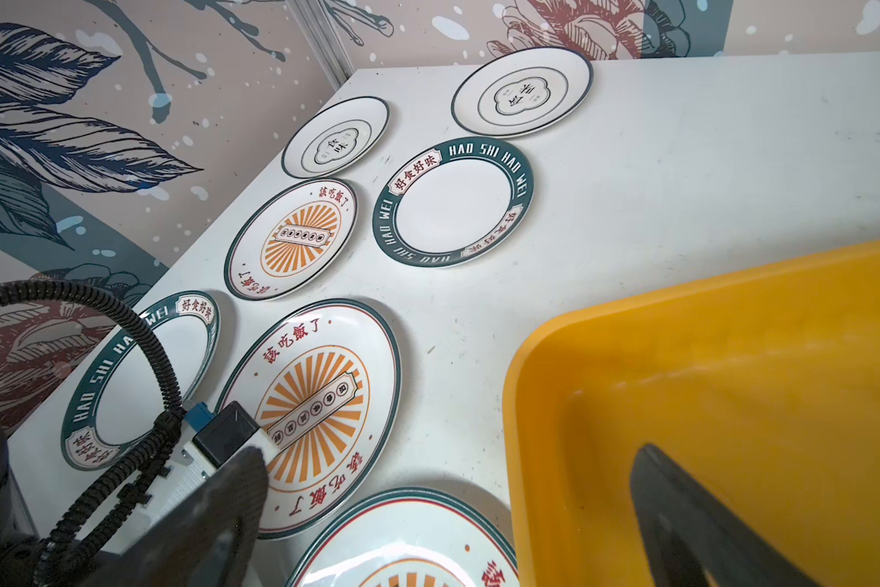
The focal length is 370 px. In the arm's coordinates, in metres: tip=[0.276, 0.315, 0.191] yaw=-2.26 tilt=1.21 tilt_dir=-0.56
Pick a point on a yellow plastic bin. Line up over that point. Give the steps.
Yellow plastic bin: pixel (794, 374)
Where the gripper would land: (523, 526)
Gap right in the image: about 0.166 m
Gap up in the image: about 0.074 m
Image right, in the arm's axes = (cos(yaw), sin(yaw)) = (cos(-2.26), sin(-2.26)) = (-0.636, -0.772)
Image up, in the arm's axes = (-sin(yaw), cos(yaw)) = (0.772, -0.636)
Move = gap right * image right + gap up * image up = 0.166 * (-0.636, -0.772) + 0.074 * (0.772, -0.636) = (-0.048, -0.175) m
Target = tip + move = (0.276, 0.315) + (-0.048, -0.175) = (0.228, 0.140) m
Distance to move = sqrt((-0.048)^2 + (-0.175)^2) = 0.181 m
Lined up to begin with (within 0.02 m)? 0.181 >= 0.02, so no
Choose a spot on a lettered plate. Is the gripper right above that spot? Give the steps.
Lettered plate: pixel (314, 379)
Where the gripper would land: (523, 526)
Gap right in the image: about -0.188 m
Gap up in the image: about 0.118 m
Image right, in the arm's axes = (cos(yaw), sin(yaw)) = (cos(-2.26), sin(-2.26)) = (-0.636, -0.772)
Image up, in the arm's axes = (-sin(yaw), cos(yaw)) = (0.772, -0.636)
Move = gap right * image right + gap up * image up = -0.188 * (-0.636, -0.772) + 0.118 * (0.772, -0.636) = (0.211, 0.070) m
Target = tip + move = (0.276, 0.315) + (0.211, 0.070) = (0.487, 0.385) m
Distance to move = sqrt(0.211^2 + 0.070^2) = 0.222 m
Lined up (within 0.02 m)? 0.222 >= 0.02, so no
